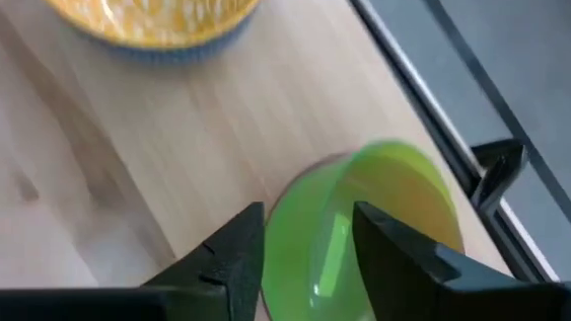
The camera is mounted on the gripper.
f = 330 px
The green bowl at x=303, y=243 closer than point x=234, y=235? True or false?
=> False.
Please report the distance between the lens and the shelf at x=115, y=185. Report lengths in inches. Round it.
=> I'd estimate 9 in.
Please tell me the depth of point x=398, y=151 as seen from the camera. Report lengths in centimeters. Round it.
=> Point x=398, y=151 sits about 16 cm away.
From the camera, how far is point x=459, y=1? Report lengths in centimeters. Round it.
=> The camera is 165 cm from point x=459, y=1.
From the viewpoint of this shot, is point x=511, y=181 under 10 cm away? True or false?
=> False.
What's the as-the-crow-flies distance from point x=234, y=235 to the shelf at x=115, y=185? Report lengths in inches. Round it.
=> Close to 8 in.
